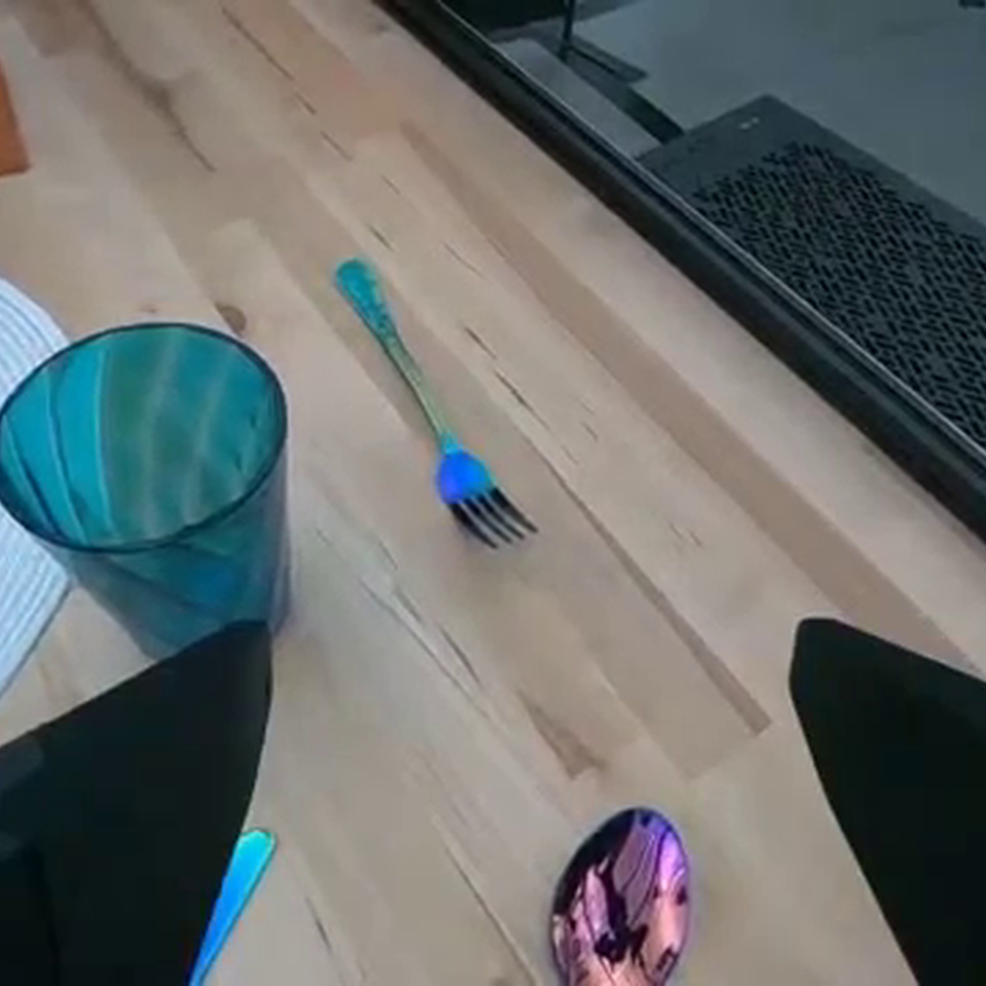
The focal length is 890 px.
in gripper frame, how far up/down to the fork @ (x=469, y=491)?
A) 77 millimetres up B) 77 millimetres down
B

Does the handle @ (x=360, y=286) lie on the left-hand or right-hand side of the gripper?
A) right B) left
B

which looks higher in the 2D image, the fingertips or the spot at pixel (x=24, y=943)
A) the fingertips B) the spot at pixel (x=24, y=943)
A

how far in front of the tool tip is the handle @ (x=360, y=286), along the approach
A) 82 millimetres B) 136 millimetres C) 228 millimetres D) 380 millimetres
D

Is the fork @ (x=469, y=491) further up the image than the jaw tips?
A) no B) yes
B

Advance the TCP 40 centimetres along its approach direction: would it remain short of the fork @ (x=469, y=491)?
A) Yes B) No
B

